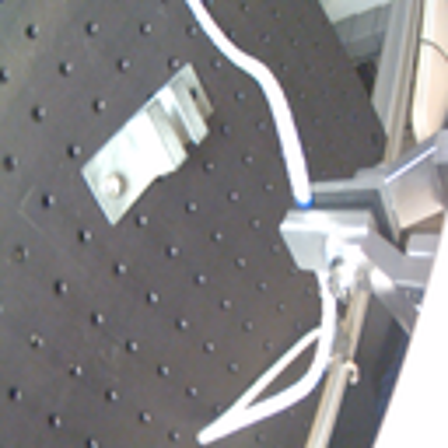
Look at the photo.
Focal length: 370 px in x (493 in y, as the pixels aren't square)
> what is distance of the metal fixture at <152, 145> to the camera
Measure in metres. A rough figure will do.
0.20m
> How wide do my fingers need to spread to hold the metal fixture at <152, 145>, in metres? A rough figure will do.
0.04m
> Quick question, how long is the metal fixture at <152, 145>, in metres? A rough figure will do.
0.09m
